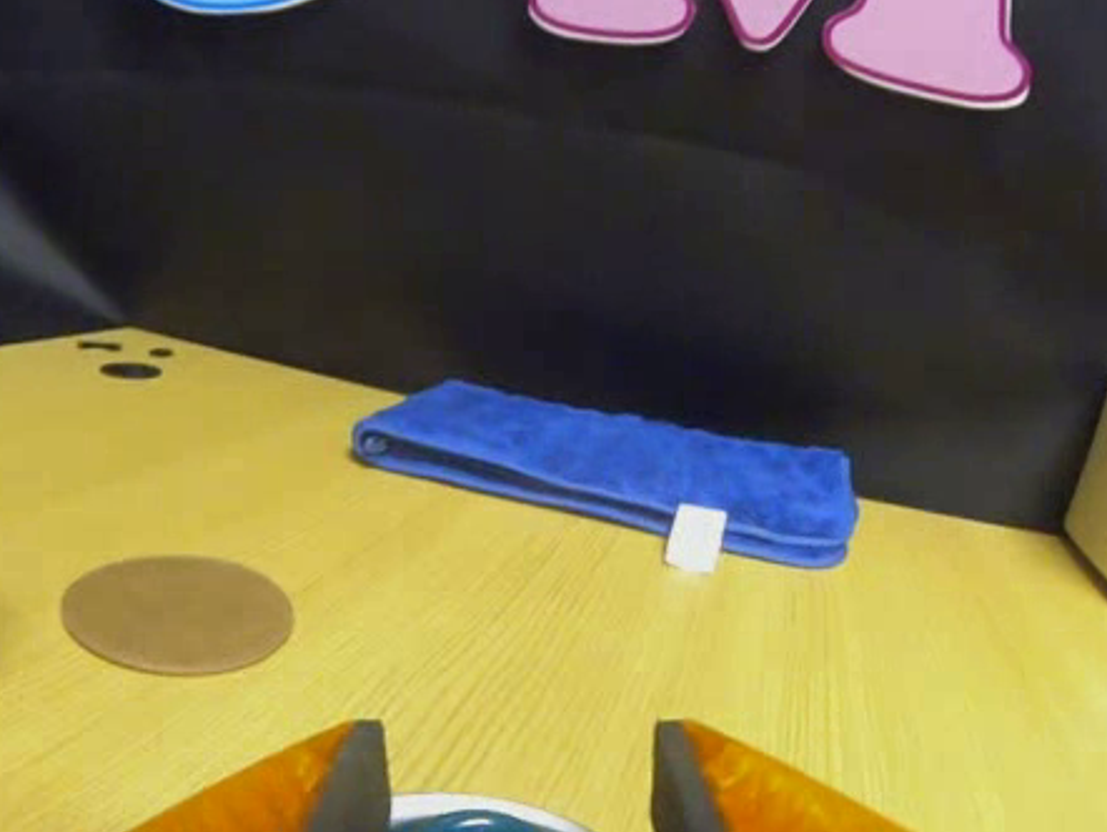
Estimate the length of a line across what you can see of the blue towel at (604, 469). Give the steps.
Actual size ≈ 30.4 cm
Edge pixels: (361, 424), (854, 515)
Apparent size = √((854 - 361)² + (515 - 424)²) = 501 px
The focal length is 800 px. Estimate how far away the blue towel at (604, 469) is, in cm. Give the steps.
Depth = focal length × actual size / apparent size = 800 × 30.4 / 501 = 48.5 cm
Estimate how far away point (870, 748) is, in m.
0.23
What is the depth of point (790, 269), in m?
0.51
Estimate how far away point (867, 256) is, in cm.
48.9
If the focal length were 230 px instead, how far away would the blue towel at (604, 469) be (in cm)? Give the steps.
Depth = focal length × actual size / apparent size = 230 × 30.4 / 501 = 14.0 cm
